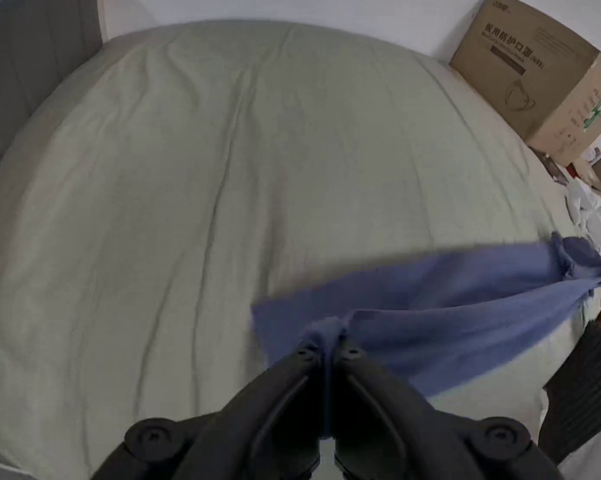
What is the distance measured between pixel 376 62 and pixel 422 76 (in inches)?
6.62

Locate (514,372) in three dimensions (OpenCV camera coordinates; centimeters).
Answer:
(25.5, 16.5, 19.1)

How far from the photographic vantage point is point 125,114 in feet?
0.967

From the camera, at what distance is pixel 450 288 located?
0.231m

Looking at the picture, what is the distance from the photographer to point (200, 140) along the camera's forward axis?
11.14 inches

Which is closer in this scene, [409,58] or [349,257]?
[349,257]

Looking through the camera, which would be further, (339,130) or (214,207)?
(339,130)

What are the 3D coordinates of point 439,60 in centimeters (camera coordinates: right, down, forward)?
(63.3, -86.3, 82.8)

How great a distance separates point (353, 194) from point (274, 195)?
91 mm

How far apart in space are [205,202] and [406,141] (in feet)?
1.041

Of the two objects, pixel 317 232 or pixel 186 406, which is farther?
pixel 317 232

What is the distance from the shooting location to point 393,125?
0.373m

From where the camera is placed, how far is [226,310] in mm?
192

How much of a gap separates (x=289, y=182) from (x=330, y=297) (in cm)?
13.4

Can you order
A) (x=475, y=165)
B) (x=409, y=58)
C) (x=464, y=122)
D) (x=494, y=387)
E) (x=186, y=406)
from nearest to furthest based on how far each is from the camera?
1. (x=186, y=406)
2. (x=494, y=387)
3. (x=475, y=165)
4. (x=464, y=122)
5. (x=409, y=58)

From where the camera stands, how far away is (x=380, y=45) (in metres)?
0.683

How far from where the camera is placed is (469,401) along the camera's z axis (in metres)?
0.176

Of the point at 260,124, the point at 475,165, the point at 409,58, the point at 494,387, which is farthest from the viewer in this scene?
the point at 409,58

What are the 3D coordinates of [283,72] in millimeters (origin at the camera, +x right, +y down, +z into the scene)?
(-42, -328, 411)

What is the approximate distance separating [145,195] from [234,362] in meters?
0.194

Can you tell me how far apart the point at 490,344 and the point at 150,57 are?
2.720 ft

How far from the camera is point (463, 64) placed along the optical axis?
2.504ft

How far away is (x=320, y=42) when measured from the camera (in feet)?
1.834
